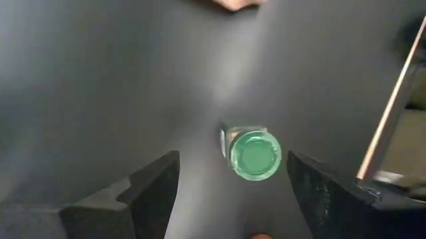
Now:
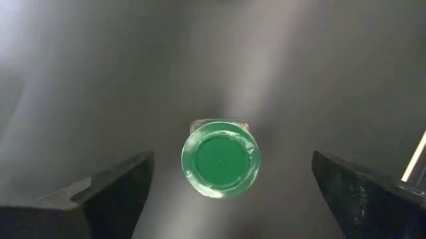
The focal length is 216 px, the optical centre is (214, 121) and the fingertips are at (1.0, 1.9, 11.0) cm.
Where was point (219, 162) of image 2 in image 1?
[256, 159]
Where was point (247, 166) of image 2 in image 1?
[272, 161]
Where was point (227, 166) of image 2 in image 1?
[260, 161]
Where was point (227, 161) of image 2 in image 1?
[260, 158]
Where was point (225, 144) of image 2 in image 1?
[259, 146]
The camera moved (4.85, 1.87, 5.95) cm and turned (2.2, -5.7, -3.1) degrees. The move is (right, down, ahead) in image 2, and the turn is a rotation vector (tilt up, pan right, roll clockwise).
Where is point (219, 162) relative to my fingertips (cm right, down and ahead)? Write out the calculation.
Same point in image 1: (256, 159)
Lens distortion: small
Corrected for the turn = (256, 159) rotated by (-2.2, 5.7, 3.1) degrees = (277, 172)
Parallax in x = 277 - 219 = 58 px
Pixels from centre = 277 - 214 = 63 px
Depth = (focal length · move right - pixels from centre · move ahead) / parallax = (216 · 4.85 - 63 · 5.95) / 58 = (1047.6 - 374.85) / 58 = 672.75 / 58 = 11.6 cm
Right of the camera = (x - centre x) · depth / focal length = (219 - 214) · 11.6 / 216 = 0.3 cm
Down from the camera = (y - centre y) · depth / focal length = (162 - 121) · 11.6 / 216 = 2.2 cm
Offset = (right, down, depth) - fingertips = (0.3, 2.2, 11.6) - (1.0, 1.9, 11.0) = (-0.7, 0.3, 0.6) cm
Would closing now pinch that exact spot? yes
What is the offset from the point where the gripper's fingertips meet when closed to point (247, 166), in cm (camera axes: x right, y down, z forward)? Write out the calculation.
Same point in image 1: (272, 161)
Lens distortion: small
Corrected for the turn = (272, 161) rotated by (-2.2, 5.7, 3.1) degrees = (294, 175)
Parallax in x = 294 - 247 = 47 px
Pixels from centre = 294 - 214 = 80 px
Depth = (focal length · move right - pixels from centre · move ahead) / parallax = (216 · 4.85 - 80 · 5.95) / 47 = (1047.6 - 476) / 47 = 571.6 / 47 = 12.2 cm
Right of the camera = (x - centre x) · depth / focal length = (247 - 214) · 12.2 / 216 = 1.9 cm
Down from the camera = (y - centre y) · depth / focal length = (166 - 121) · 12.2 / 216 = 2.5 cm
Offset = (right, down, depth) - fingertips = (1.9, 2.5, 12.2) - (1.0, 1.9, 11.0) = (0.9, 0.6, 1.2) cm
Would closing now pinch that exact spot? maybe
